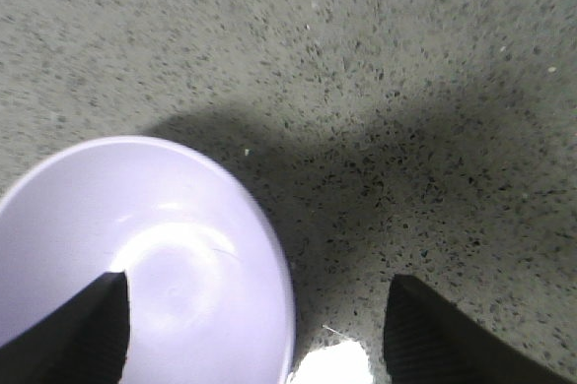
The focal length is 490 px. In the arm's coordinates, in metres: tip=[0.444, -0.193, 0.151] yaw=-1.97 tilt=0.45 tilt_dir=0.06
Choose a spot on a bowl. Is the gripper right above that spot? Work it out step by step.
Bowl: at (144, 207)
Going straight down, the gripper lands at: (298, 267)
Offset right in the picture ~ -0.065 m
Offset up in the picture ~ 0.023 m
Picture right, in the arm's axes = (cos(yaw), sin(yaw)) = (cos(-1.97), sin(-1.97)) = (-0.389, -0.921)
Picture up, in the arm's axes = (-sin(yaw), cos(yaw)) = (0.921, -0.389)
Move = offset right * picture right + offset up * picture up = -0.065 * (-0.389, -0.921) + 0.023 * (0.921, -0.389) = (0.046, 0.051) m
New position = tip + move = (0.444, -0.193) + (0.046, 0.051) = (0.490, -0.142) m
Distance to move = sqrt(0.046**2 + 0.051**2) = 0.069 m
Lined up (within 0.02 m)? 0.069 >= 0.02, so no
